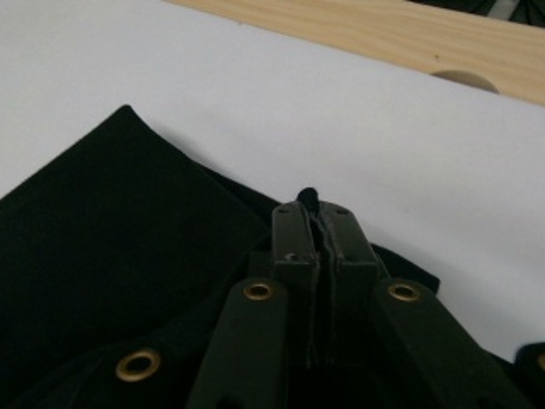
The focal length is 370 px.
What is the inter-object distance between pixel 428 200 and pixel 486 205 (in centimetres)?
2.3

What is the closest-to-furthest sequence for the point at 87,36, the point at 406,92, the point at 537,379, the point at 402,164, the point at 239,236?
1. the point at 537,379
2. the point at 239,236
3. the point at 402,164
4. the point at 406,92
5. the point at 87,36

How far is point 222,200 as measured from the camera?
6.37 inches

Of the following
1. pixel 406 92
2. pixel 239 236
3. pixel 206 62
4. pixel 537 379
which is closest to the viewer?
pixel 537 379

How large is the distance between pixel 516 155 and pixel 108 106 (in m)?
0.227

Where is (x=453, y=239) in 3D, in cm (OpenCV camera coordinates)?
(7.5, 1.4, 15.2)

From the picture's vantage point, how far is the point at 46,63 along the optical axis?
269 mm

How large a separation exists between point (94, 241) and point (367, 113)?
14.7 cm

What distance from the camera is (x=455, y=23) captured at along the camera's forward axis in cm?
26.0

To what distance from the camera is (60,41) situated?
0.282 meters

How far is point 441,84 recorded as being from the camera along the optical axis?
0.655ft

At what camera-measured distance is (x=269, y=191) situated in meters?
0.179

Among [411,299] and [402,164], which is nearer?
[411,299]

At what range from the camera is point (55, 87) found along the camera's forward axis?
251 millimetres

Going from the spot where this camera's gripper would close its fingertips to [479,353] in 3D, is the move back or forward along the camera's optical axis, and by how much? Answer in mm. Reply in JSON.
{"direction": "back", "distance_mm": 58}

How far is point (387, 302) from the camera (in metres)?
0.068

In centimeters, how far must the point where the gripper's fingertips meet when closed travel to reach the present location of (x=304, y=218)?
1.5

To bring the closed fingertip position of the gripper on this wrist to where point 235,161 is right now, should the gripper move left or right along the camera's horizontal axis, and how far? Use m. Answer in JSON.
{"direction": "left", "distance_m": 0.028}

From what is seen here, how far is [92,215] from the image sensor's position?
167 mm

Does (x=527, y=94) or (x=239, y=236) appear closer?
(x=239, y=236)

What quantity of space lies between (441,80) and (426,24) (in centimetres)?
8.9

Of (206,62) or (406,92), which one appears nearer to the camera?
(406,92)

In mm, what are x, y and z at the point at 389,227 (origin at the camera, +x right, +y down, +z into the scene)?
(50, 10, 160)

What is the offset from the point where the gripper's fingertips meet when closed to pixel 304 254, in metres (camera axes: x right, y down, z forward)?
(-0.002, 0.004, -0.032)

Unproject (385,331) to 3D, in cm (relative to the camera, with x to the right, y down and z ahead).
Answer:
(1.9, 2.2, 6.3)

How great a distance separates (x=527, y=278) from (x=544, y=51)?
172 millimetres

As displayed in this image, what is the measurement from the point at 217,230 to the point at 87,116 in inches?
5.39
